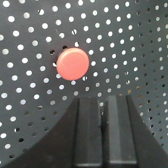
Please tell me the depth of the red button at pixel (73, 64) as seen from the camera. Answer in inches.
10.1 inches.
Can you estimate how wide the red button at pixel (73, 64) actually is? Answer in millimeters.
39 millimeters.
